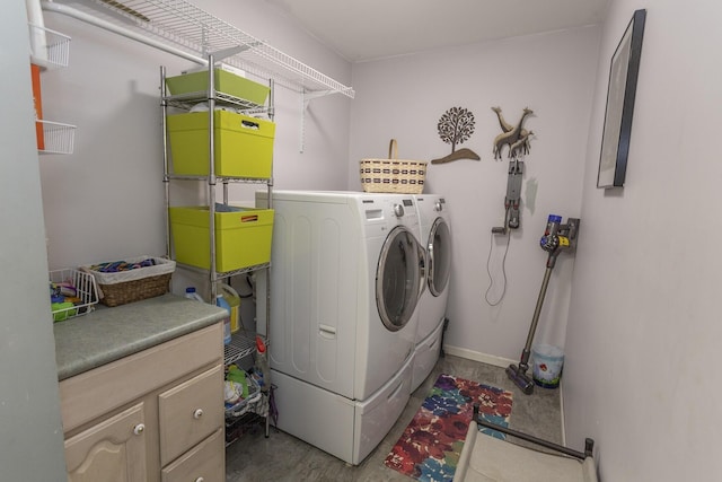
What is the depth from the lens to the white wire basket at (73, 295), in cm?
135.8
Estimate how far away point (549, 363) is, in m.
2.600
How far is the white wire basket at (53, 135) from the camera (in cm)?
127.9
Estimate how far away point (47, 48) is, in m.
1.028
